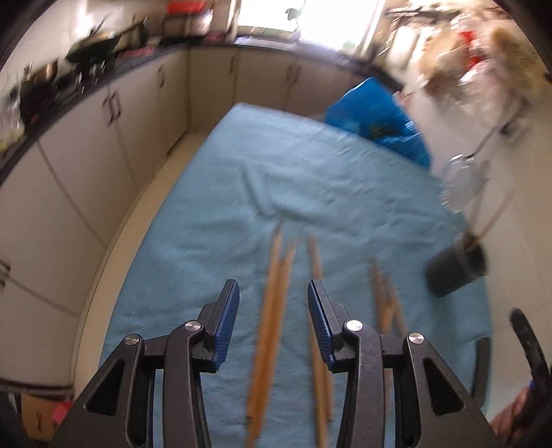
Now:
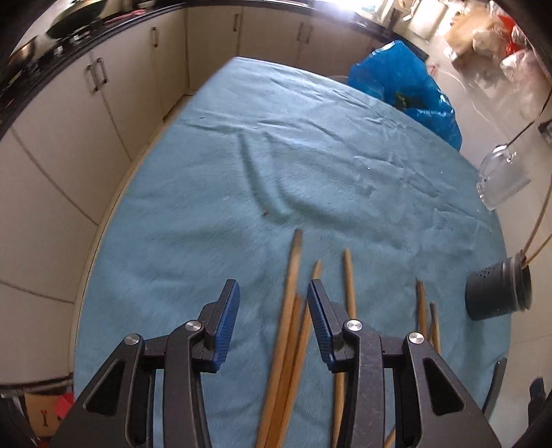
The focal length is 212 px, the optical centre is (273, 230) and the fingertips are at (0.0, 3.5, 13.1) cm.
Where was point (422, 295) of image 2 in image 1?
[376, 271]
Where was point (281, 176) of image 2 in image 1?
[269, 191]
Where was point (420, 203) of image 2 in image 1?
[375, 208]
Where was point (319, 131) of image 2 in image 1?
[299, 160]
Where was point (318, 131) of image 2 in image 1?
[298, 160]
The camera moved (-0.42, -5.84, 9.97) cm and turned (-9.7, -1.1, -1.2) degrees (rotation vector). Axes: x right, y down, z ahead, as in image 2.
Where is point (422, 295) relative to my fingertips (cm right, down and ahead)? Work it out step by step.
In image 1: (376, 271)
Lens distortion: too large to triangulate
Estimated depth ≈ 17.8 cm
Right of the camera ≈ 15.9 cm
Down from the camera ≈ 7.0 cm
From the fingertips = (right, down, depth) - fingertips = (15.9, 7.0, 17.8) - (0.0, 3.5, 13.1) = (15.9, 3.5, 4.7) cm
Between the fingers? no
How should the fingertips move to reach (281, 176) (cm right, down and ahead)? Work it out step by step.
In image 1: (269, 191)
Lens distortion: small
With the camera's turn undone = (269, 191) rotated by (9.7, 1.1, 1.2) degrees = (274, 152)
Shift in y = 152 - 176 = -24 px
Pixels from centre = 152 - 230 = -78 px
Depth = (focal length * move down - pixels from centre * move ahead) / shift = (212 * (-5.84) - (-78) * 9.97) / (-24) = (-1238.08 - (-777.66)) / (-24) = -460.42 / (-24) = 19.2 cm
Right of the camera = (x - centre x) * depth / focal length = (281 - 273) * 19.2 / 212 = 0.7 cm
Down from the camera = (y - centre y) * depth / focal length = (176 - 230) * 19.2 / 212 = -4.9 cm
From the fingertips = (right, down, depth) - fingertips = (0.7, -4.9, 19.2) - (0.0, 3.5, 13.1) = (0.7, -8.4, 6.1) cm
Between the fingers? no
